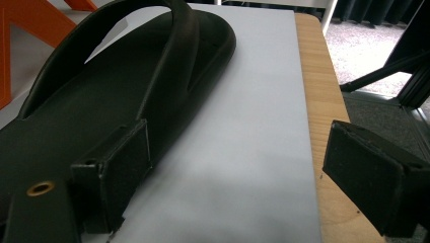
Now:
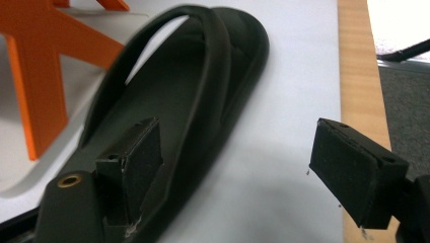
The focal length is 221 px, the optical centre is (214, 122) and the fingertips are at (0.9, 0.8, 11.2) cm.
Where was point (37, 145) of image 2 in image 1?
out of view
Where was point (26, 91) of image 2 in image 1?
out of view
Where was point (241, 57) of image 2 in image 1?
[208, 46]
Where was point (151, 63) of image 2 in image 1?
[116, 48]
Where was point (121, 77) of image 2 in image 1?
[79, 54]
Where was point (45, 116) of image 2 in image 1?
out of view
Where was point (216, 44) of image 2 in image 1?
[185, 22]
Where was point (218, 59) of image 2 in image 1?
[187, 36]
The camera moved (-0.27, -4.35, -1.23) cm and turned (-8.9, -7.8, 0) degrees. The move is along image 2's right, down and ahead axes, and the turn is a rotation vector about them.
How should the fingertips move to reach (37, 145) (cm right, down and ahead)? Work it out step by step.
Match in image 1: out of view, so can't triangulate
Depth by eye ≈ 17.3 cm
Right of the camera = (x - centre x) × depth / focal length = (37 - 214) × 17.3 / 221 = -13.9 cm
Down from the camera = (y - centre y) × depth / focal length = (145 - 122) × 17.3 / 221 = 1.8 cm
Offset = (right, down, depth) - fingertips = (-13.9, 1.8, 17.3) - (0.9, 0.8, 11.2) = (-14.8, 1.0, 6.1) cm
Between the fingers? no
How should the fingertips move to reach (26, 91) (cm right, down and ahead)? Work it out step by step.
Match in image 1: out of view, so can't triangulate
Depth by eye ≈ 15.9 cm
Right of the camera = (x - centre x) × depth / focal length = (26 - 214) × 15.9 / 221 = -13.5 cm
Down from the camera = (y - centre y) × depth / focal length = (91 - 122) × 15.9 / 221 = -2.2 cm
Offset = (right, down, depth) - fingertips = (-13.5, -2.2, 15.9) - (0.9, 0.8, 11.2) = (-14.4, -3.0, 4.7) cm
Between the fingers? no
